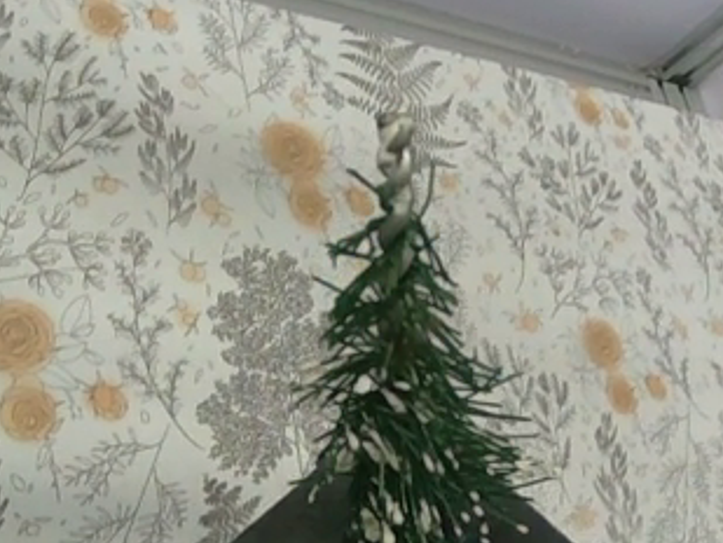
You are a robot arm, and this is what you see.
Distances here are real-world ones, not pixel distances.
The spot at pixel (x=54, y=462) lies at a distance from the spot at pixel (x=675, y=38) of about seventy-one centimetres.
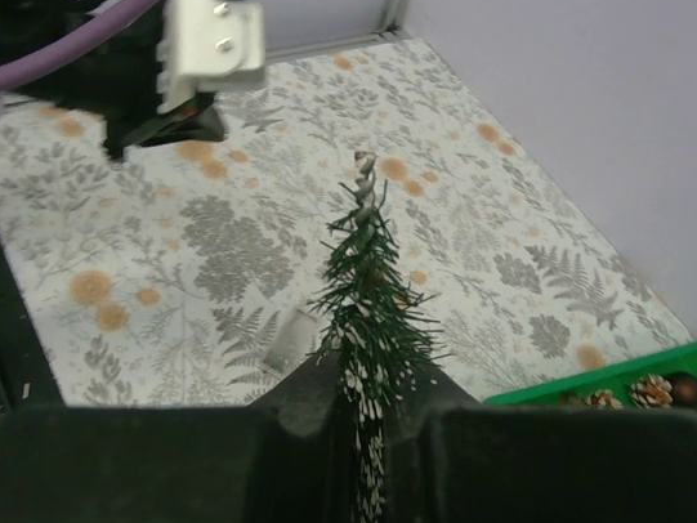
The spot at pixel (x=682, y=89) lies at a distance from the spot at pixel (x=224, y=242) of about fifty-seven centimetres.
